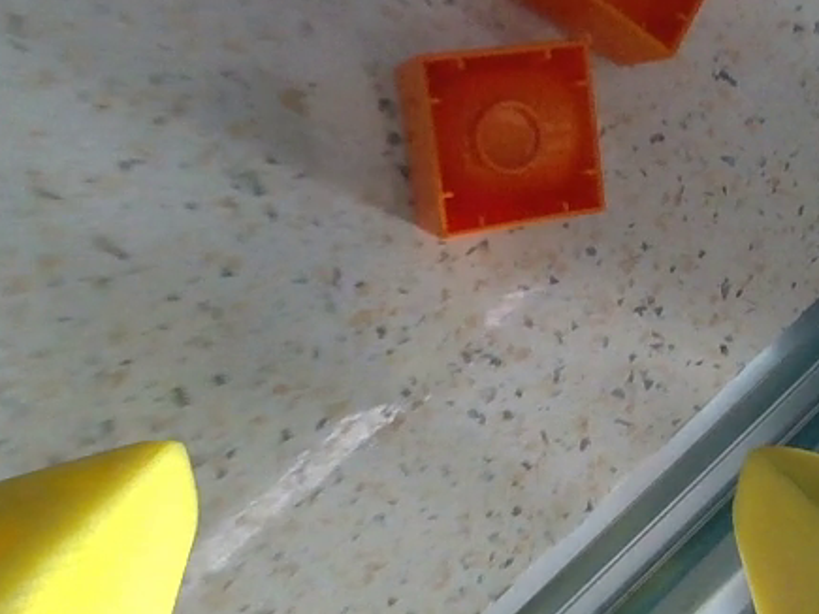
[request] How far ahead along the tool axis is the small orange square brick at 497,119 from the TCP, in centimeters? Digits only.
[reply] 5.6
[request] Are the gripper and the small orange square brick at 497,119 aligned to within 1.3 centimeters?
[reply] No
